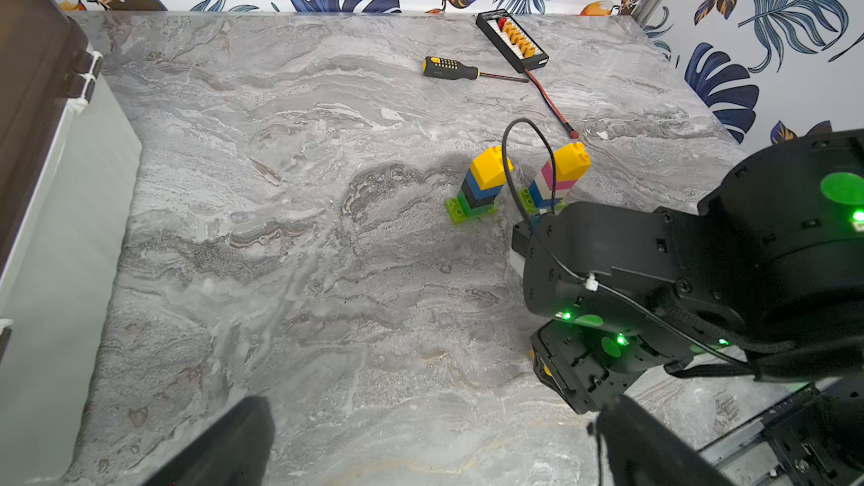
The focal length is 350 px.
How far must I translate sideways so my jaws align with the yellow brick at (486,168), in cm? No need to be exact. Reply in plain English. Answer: Centering the tool tip on the yellow brick at (486,168) calls for a sideways translation of 5 cm to the right.
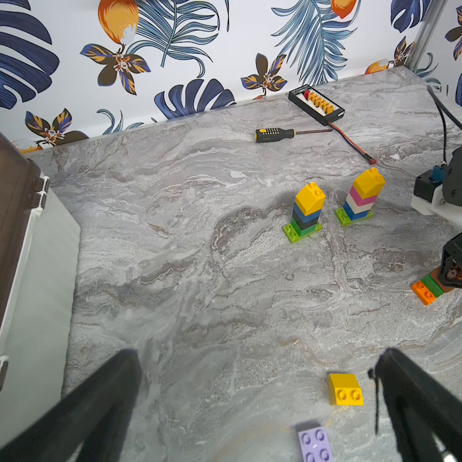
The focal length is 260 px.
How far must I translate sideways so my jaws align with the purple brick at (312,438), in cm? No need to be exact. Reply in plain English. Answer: Centering the tool tip on the purple brick at (312,438) calls for a sideways translation of 6 cm to the right.
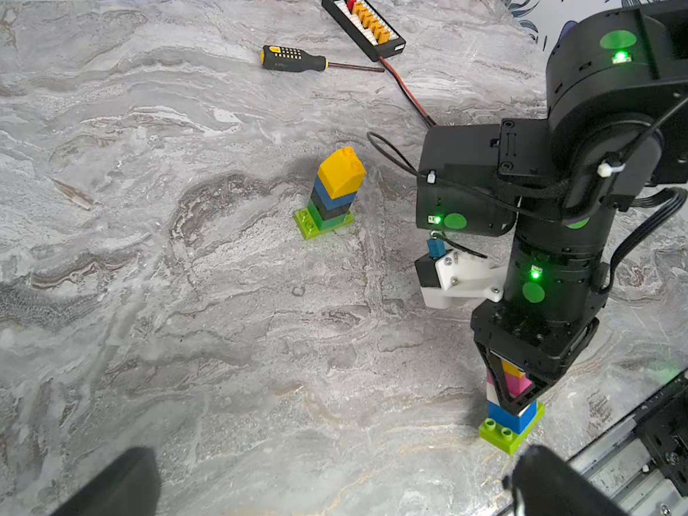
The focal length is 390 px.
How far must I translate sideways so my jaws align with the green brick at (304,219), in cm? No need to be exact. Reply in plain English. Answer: Centering the tool tip on the green brick at (304,219) calls for a sideways translation of 4 cm to the left.
